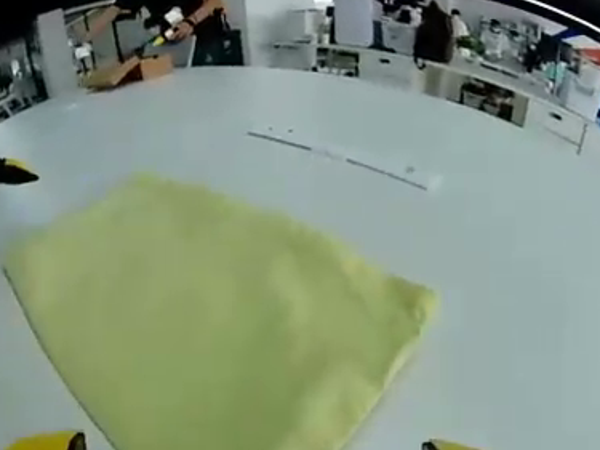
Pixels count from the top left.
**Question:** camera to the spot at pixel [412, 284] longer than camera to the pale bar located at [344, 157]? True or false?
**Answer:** false

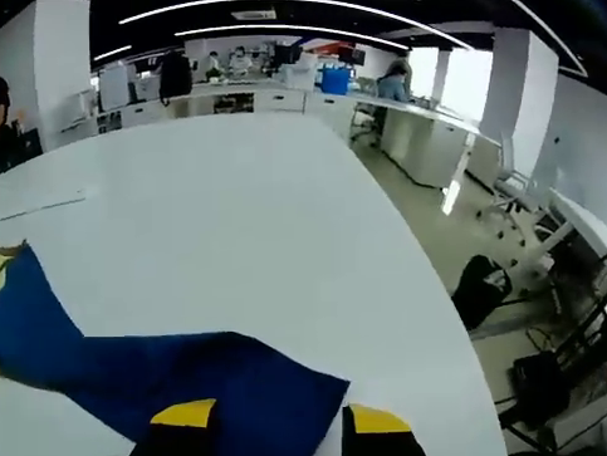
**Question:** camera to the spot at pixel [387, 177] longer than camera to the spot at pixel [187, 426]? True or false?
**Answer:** true

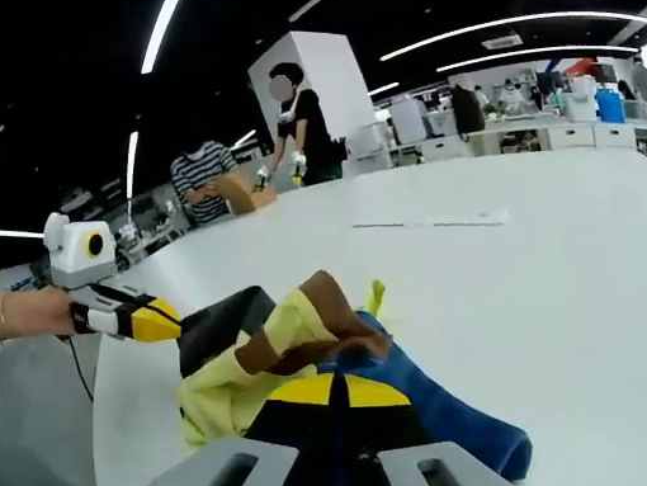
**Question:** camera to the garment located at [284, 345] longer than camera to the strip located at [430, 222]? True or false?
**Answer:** false

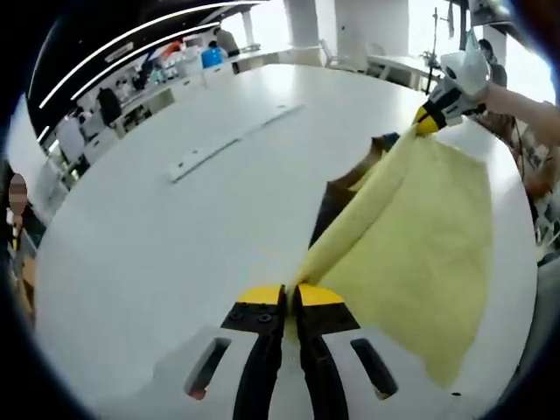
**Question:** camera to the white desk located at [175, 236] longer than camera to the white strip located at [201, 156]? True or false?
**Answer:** false

